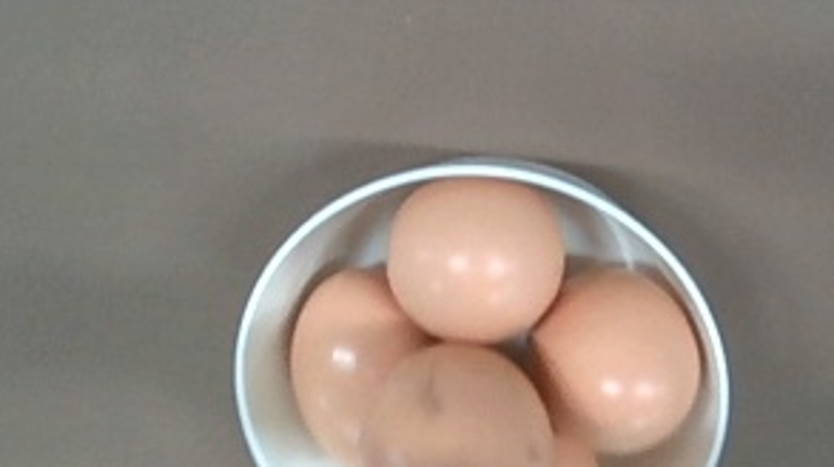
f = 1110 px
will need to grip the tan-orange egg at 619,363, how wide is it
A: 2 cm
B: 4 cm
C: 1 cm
B
